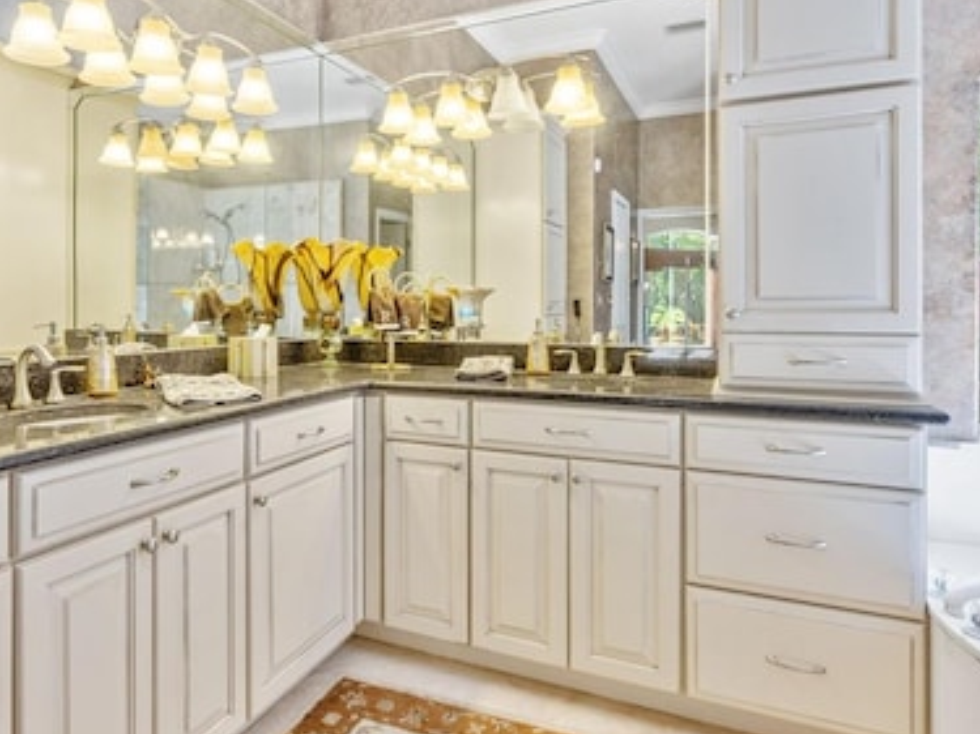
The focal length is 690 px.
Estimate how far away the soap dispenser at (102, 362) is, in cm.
197.1
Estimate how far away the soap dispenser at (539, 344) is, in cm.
258.2
